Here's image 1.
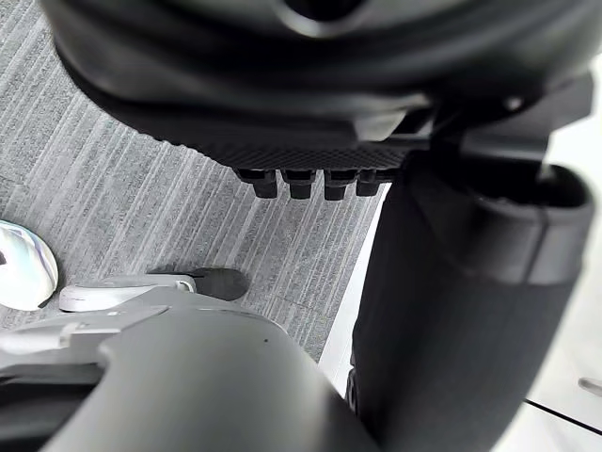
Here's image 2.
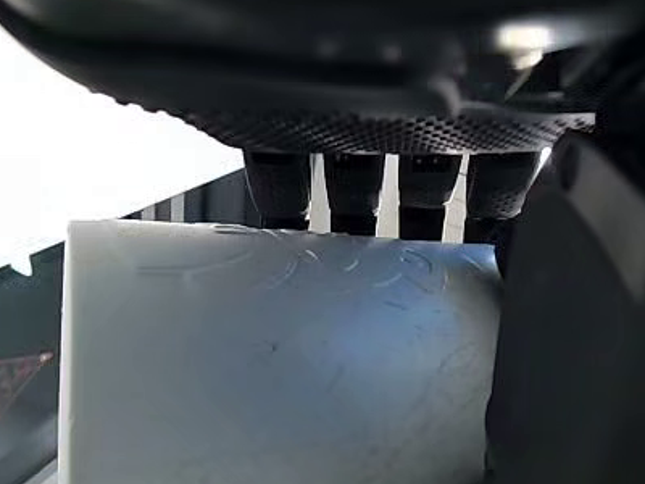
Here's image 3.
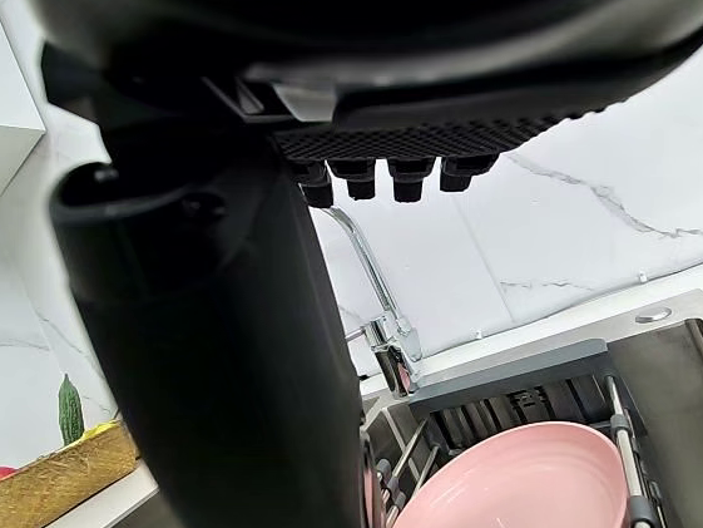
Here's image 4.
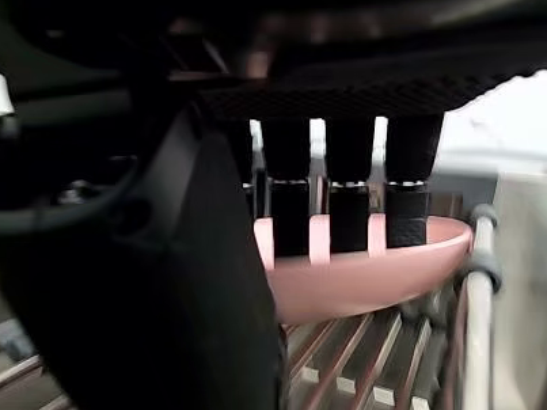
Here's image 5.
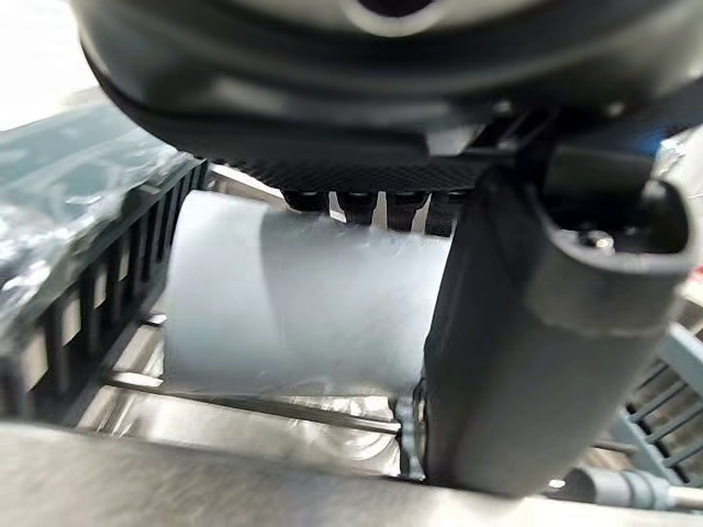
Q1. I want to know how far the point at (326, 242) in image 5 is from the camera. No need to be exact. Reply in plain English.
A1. 4 inches or so.

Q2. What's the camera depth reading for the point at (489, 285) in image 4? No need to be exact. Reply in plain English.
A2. 4 inches or so.

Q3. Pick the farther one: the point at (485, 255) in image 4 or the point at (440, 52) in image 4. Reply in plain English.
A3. Probably the point at (485, 255) in image 4.

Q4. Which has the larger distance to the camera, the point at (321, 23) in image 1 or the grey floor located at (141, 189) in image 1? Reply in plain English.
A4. The grey floor located at (141, 189) in image 1, it's more distant.

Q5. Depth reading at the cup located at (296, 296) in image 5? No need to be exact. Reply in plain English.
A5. Maybe 4 inches.

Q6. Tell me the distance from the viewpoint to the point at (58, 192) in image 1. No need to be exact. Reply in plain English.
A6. 19 inches, roughly.

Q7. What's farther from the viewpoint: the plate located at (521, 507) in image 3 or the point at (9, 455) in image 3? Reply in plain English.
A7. the point at (9, 455) in image 3

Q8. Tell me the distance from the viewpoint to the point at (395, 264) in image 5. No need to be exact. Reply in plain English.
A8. 4 inches, roughly.

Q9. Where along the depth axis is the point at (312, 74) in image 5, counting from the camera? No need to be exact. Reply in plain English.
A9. It's about 2 inches away.

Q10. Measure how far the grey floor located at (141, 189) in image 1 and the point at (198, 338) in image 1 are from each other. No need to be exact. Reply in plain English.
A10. ~22 inches

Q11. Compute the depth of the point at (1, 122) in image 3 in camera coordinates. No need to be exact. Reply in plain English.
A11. Somewhere near 32 inches.

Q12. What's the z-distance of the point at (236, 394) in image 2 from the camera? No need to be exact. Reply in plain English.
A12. Depth: 3 inches.

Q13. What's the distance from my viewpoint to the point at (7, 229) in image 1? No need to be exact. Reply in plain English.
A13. Somewhere near 18 inches.

